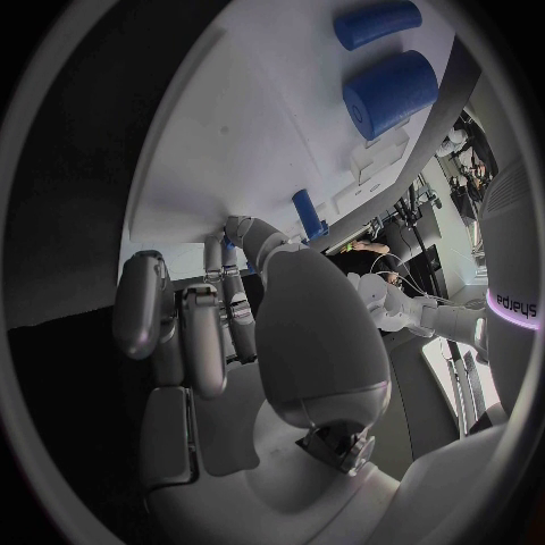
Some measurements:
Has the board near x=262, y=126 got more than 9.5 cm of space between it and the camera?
no
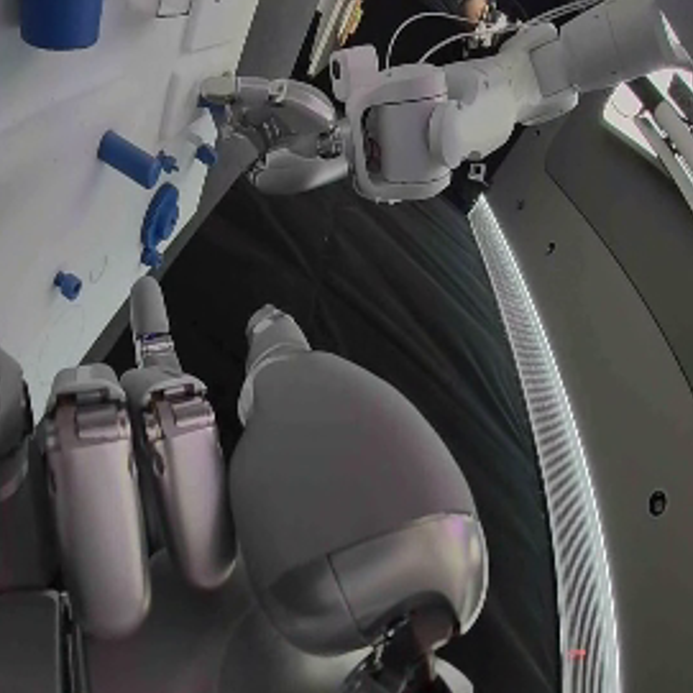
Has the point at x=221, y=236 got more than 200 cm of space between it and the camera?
no
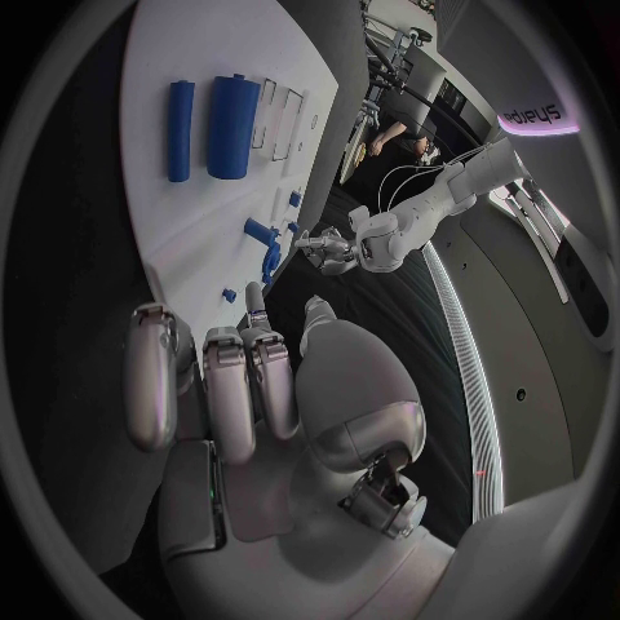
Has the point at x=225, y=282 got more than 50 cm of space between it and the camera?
no
